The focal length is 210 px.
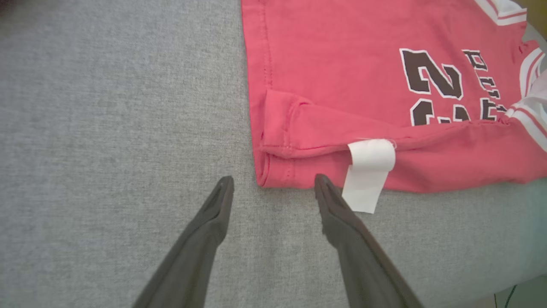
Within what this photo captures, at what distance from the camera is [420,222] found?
0.171m

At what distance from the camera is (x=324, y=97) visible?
15.4 centimetres

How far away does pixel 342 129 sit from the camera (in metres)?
0.129

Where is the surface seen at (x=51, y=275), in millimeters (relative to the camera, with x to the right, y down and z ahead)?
(-113, 57, 99)

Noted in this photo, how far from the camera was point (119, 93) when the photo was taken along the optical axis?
0.116m

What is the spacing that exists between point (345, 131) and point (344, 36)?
9.6 centimetres

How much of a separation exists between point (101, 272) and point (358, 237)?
0.129 metres

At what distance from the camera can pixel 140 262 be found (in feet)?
0.367

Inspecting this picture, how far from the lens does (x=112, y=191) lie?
0.110m

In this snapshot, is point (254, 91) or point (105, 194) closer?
point (105, 194)

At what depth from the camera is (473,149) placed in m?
0.185

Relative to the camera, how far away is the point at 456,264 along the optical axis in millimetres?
187

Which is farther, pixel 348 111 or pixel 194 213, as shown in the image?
pixel 348 111

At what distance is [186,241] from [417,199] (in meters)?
0.180

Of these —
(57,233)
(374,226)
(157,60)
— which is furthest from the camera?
(374,226)

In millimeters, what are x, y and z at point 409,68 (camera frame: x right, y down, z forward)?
(123, -86, 185)

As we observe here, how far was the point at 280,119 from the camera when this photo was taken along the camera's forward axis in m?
0.120

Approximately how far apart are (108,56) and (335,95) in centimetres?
14.9

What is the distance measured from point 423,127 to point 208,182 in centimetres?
15.9

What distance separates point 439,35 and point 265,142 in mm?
238

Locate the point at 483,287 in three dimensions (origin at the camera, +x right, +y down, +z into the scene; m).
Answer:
(0.220, 0.130, 0.204)

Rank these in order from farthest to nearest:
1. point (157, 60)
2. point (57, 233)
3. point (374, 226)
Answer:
1. point (374, 226)
2. point (157, 60)
3. point (57, 233)

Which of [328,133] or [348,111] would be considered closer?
[328,133]
